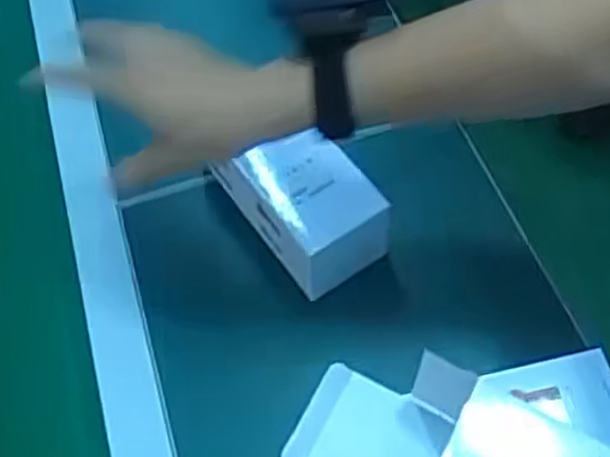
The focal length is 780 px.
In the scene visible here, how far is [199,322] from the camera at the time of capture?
0.60 meters

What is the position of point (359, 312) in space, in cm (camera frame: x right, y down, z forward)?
(4.1, 6.1, 58.6)

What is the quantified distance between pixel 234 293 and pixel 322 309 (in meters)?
0.07

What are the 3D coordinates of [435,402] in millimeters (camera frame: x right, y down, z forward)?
(78, 102, 471)

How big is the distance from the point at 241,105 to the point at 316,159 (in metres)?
0.12

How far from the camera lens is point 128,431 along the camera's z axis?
0.57 meters

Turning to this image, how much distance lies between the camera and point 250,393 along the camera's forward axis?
578mm

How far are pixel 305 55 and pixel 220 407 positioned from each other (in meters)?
0.27

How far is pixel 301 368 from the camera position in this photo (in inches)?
22.52

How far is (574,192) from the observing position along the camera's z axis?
4.233 feet

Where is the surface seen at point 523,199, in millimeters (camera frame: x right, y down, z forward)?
(366, -50, 1286)

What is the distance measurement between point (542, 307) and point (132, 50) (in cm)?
34.4

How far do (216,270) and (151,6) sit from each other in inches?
33.36

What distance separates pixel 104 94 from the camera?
0.47 metres

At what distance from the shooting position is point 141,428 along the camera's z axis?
1.862 ft

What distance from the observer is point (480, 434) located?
15.61 inches

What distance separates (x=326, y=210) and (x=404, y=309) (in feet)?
0.33

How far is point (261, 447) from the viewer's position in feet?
1.82
